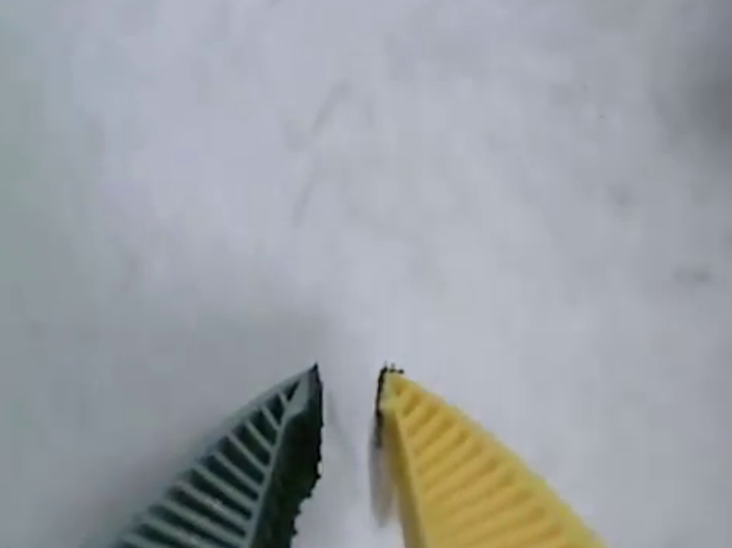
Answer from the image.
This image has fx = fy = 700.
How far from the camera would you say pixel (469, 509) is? 0.097m.
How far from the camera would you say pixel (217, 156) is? 0.154m.
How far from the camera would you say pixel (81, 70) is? 0.159m.
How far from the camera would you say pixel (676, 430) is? 0.139m.
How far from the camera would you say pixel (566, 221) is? 0.147m.
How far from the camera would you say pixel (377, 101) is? 0.154m.
